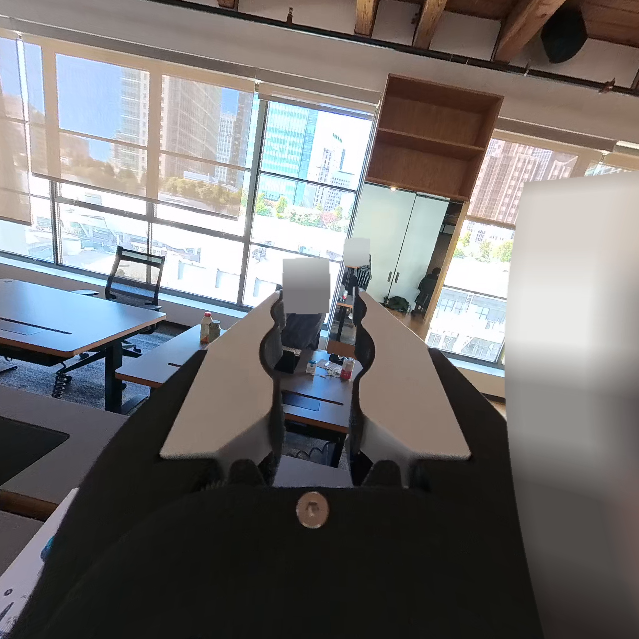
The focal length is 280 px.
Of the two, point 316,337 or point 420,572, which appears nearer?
point 420,572

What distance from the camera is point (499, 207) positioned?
2.880 meters

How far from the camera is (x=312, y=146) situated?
3.004 meters

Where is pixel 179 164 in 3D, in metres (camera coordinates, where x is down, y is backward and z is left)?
(-1.790, -3.181, 1.612)

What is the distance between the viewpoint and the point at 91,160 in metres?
3.228

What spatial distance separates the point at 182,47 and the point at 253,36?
0.703 m

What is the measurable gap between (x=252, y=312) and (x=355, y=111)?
3.310 m

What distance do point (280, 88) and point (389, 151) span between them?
1.247 m

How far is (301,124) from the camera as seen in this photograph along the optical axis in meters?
2.947

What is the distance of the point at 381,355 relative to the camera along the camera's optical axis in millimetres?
91

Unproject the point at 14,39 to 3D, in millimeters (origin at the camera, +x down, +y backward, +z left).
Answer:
(-2881, -2834, 3134)

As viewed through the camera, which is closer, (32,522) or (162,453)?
(162,453)

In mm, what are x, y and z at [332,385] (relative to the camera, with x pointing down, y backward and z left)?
(363, -1532, -73)

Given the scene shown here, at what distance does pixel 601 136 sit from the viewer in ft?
8.093

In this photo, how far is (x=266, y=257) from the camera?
11.185 feet

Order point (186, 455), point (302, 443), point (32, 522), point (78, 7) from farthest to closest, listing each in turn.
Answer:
point (78, 7), point (302, 443), point (32, 522), point (186, 455)

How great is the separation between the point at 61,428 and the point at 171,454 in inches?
21.16

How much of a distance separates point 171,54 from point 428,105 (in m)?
2.478

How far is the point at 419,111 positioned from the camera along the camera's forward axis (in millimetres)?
2553

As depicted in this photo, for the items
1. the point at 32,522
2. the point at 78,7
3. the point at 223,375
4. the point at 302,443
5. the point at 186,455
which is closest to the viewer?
the point at 186,455

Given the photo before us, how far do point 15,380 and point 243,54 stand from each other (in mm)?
3322

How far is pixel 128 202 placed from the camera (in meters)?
3.355
